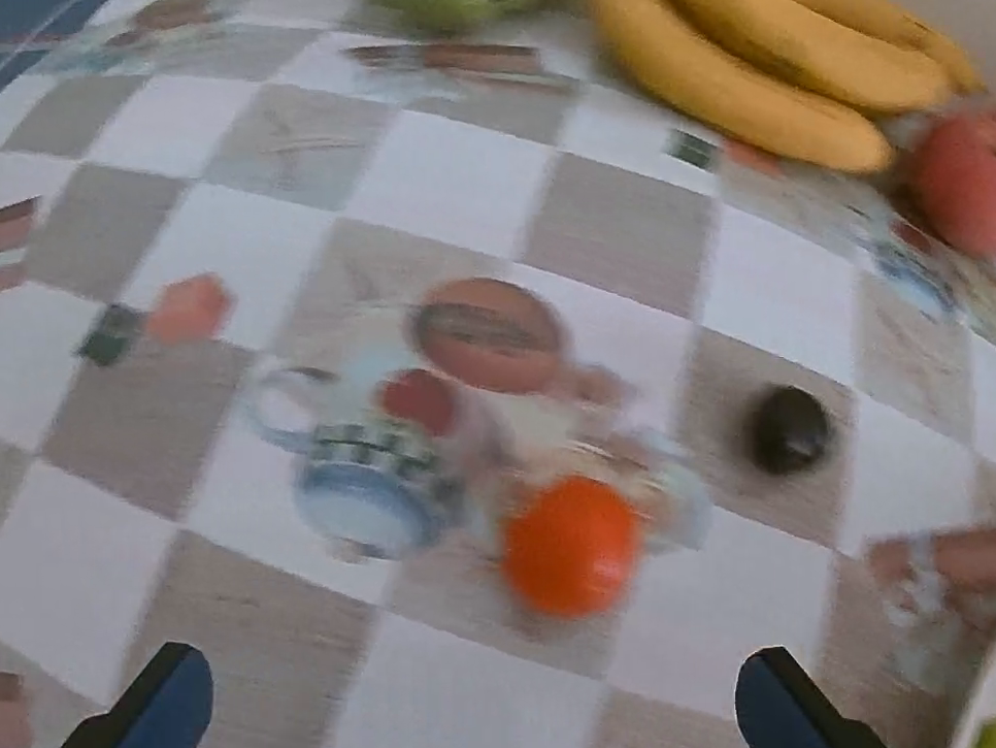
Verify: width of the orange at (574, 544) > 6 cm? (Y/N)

N

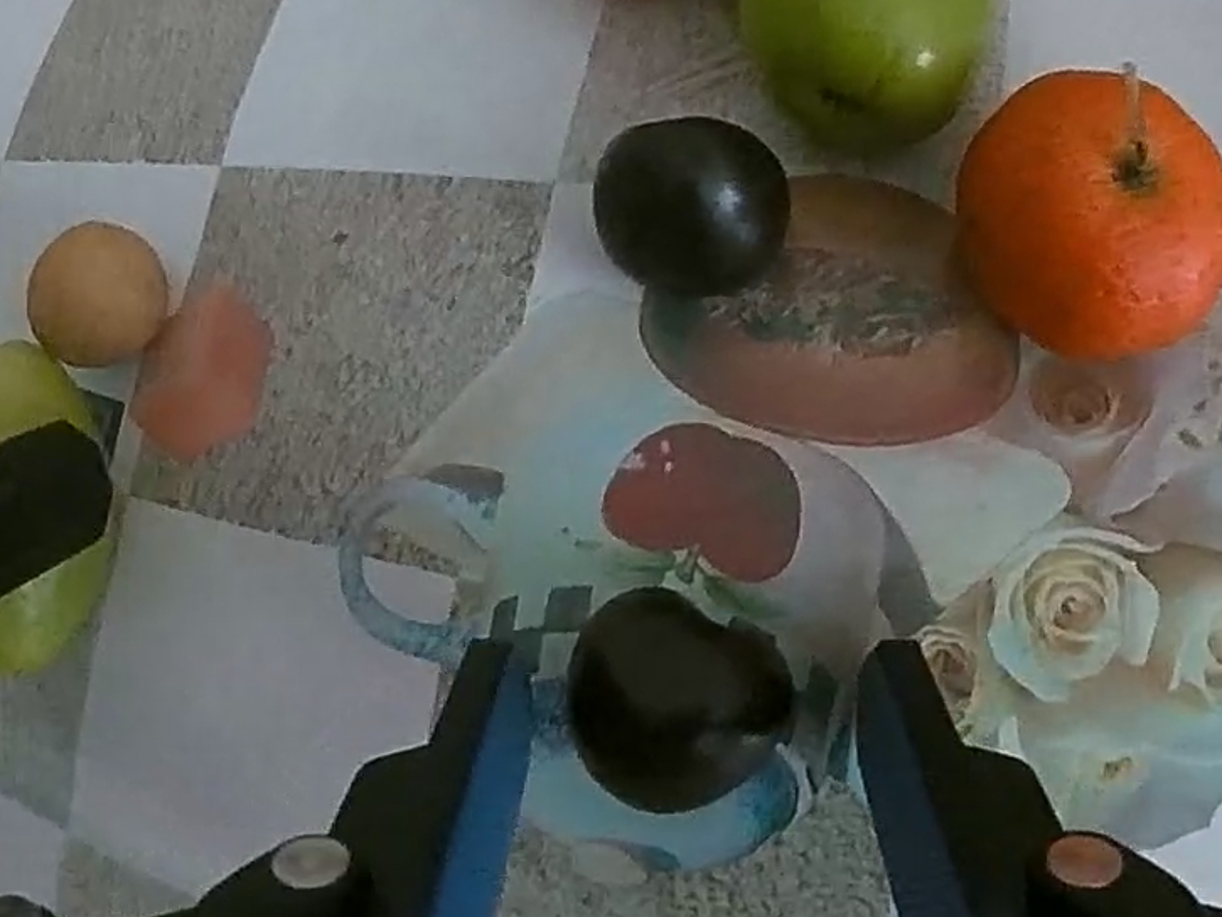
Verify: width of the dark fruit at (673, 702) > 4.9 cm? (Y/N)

N

